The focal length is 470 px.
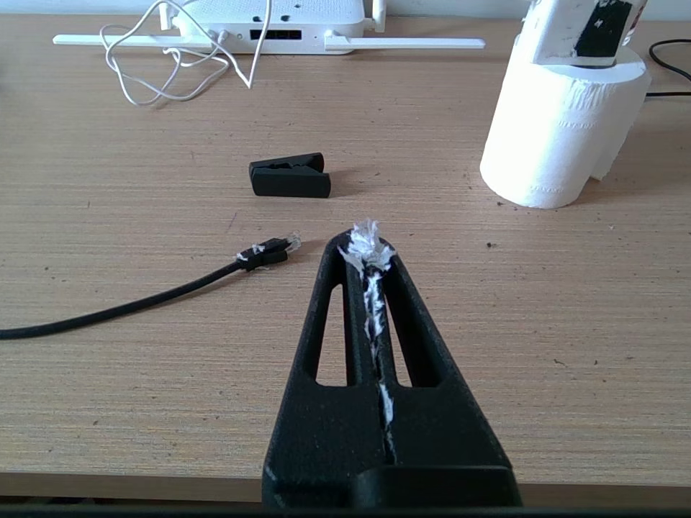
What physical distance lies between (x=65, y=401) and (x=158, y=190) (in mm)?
180

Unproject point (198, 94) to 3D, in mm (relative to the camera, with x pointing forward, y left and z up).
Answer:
(461, 147, 164)

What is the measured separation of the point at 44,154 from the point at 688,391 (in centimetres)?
49.9

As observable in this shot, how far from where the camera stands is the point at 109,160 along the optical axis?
0.393 meters

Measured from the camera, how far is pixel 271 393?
0.850ft

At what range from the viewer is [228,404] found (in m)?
0.254

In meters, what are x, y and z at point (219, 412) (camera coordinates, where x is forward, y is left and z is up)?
(0.252, 0.070, -0.084)

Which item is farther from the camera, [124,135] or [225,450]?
[124,135]

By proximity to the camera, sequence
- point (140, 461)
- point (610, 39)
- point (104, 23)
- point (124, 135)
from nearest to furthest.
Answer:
1. point (140, 461)
2. point (610, 39)
3. point (124, 135)
4. point (104, 23)

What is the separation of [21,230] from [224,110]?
0.206 metres

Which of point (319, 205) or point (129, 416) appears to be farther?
point (319, 205)

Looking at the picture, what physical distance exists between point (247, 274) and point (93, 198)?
0.155m

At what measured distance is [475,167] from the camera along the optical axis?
40.3 centimetres

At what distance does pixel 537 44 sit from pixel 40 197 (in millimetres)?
377

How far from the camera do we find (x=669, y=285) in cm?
32.3

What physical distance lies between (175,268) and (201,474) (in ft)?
0.468

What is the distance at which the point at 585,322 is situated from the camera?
0.990ft

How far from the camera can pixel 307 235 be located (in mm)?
338

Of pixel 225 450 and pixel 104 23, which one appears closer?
pixel 225 450

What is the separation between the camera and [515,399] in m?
0.266

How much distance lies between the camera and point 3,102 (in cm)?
44.4

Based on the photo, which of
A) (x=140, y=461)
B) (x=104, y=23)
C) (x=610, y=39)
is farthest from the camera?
(x=104, y=23)

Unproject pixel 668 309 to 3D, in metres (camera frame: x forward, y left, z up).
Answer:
(0.310, -0.206, -0.032)
